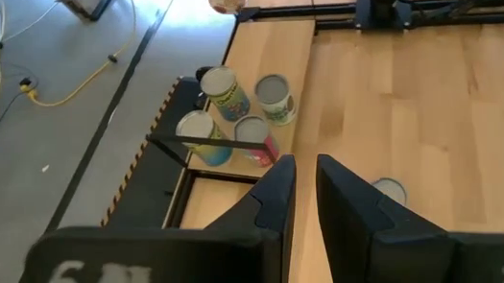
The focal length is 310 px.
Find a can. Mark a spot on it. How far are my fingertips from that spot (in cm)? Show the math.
Where the fingertips would meet: pixel (303, 167), depth: about 11.0 cm
Can: pixel (221, 87), depth: about 57.2 cm
Forward = object depth - fingertip depth = 57.2 - 11.0 = 46.2 cm
Right of the fingertips: about -10.8 cm
Down from the fingertips: about -6.7 cm
Straight-line distance = sqrt(forward^2 + right^2 + down^2) = sqrt(46.2^2 + (-10.8)^2 + (-6.7)^2) = 47.9 cm
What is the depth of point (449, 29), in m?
0.695
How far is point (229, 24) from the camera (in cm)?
219.8
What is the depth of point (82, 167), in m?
1.814
